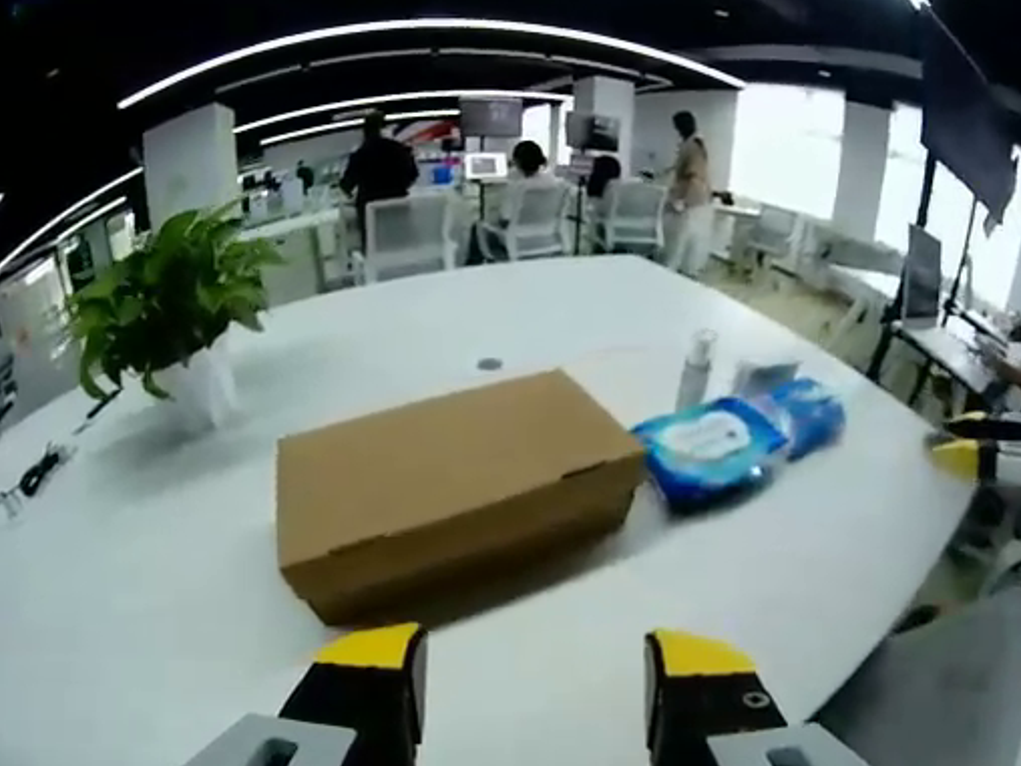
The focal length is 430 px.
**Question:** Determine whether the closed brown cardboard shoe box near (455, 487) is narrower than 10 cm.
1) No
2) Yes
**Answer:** 1

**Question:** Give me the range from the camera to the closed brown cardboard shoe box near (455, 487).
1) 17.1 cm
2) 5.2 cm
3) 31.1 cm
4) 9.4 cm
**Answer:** 3

